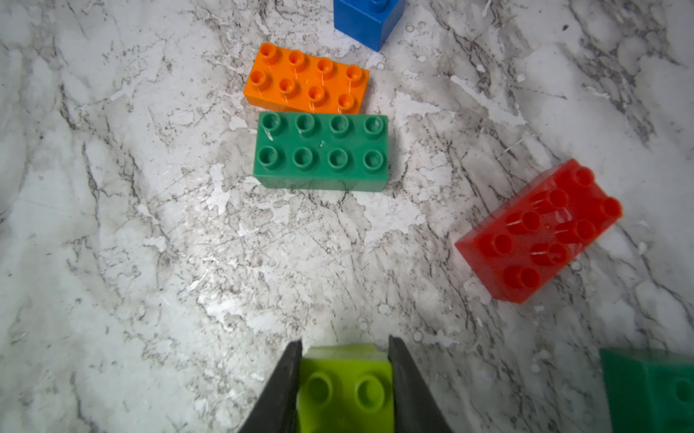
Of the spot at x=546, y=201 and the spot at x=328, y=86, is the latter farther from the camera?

Yes.

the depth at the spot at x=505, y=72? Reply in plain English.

In this image, the depth of the spot at x=505, y=72 is roughly 0.152 metres.

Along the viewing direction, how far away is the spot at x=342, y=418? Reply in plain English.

The distance between the camera and the spot at x=342, y=418 comes out to 0.075 metres.

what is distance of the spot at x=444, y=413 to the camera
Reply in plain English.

By my estimate, the spot at x=444, y=413 is 0.121 metres from the camera.

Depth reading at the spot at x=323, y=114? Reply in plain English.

The range from the camera to the spot at x=323, y=114 is 0.124 metres.

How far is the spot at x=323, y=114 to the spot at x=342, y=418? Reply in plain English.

Taking depth into account, the spot at x=323, y=114 and the spot at x=342, y=418 are 0.112 metres apart.

